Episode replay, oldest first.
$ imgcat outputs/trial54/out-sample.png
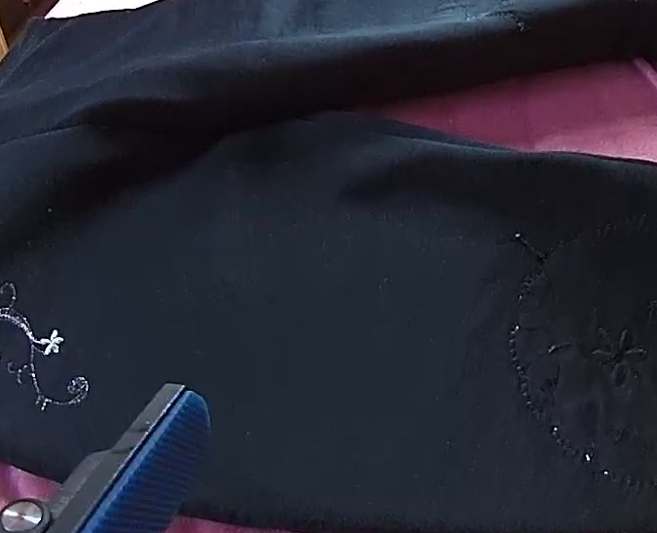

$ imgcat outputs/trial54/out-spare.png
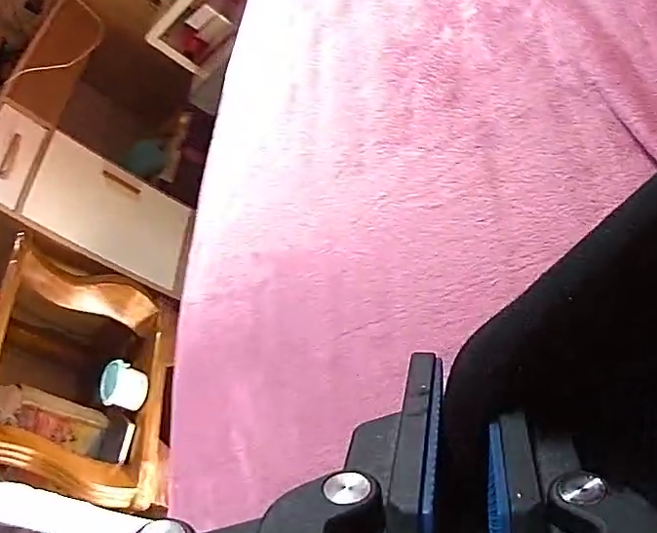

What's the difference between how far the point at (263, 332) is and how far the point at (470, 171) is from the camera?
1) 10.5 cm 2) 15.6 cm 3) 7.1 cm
1

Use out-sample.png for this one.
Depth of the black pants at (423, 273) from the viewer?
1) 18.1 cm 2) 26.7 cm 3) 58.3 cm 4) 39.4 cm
2

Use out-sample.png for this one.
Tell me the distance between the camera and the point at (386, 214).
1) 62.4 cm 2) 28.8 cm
2

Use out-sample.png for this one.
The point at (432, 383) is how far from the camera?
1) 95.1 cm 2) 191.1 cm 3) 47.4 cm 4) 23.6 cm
4

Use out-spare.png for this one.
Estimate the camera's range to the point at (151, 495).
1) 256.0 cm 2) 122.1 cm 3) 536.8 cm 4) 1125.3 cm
2

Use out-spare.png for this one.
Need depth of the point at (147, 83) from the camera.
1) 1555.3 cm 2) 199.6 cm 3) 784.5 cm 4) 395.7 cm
2

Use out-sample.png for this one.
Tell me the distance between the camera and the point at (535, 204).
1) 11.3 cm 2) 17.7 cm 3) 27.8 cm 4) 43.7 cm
3

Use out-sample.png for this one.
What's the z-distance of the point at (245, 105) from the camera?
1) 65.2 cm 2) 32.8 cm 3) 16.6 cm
2

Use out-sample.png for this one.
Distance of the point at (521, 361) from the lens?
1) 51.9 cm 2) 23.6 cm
2

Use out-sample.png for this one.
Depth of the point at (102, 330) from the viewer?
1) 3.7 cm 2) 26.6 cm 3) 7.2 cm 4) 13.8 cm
2

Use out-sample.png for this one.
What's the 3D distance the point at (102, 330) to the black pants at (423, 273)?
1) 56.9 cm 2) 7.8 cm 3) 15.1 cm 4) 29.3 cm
3

